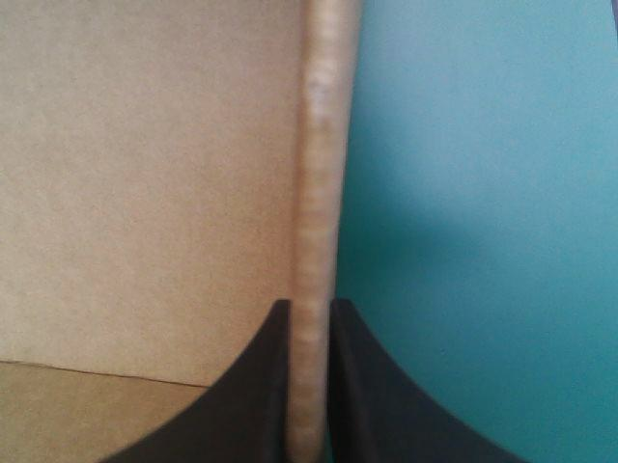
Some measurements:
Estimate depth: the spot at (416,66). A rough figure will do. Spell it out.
Sixteen centimetres.
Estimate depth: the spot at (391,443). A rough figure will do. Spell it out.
Six centimetres.
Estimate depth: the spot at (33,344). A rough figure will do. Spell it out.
Nineteen centimetres.
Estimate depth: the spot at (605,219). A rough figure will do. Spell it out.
Sixteen centimetres.
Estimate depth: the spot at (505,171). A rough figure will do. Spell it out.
Sixteen centimetres.
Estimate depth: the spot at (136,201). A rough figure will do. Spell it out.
Eighteen centimetres.
